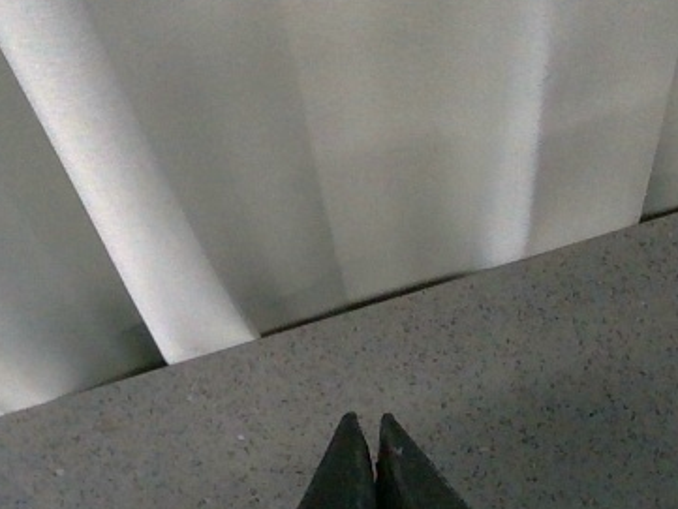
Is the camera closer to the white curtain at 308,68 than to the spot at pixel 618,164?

yes

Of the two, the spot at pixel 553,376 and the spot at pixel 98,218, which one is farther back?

The spot at pixel 553,376 lies farther out.

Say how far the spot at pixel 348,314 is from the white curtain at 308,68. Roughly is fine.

I'd say 15 cm.

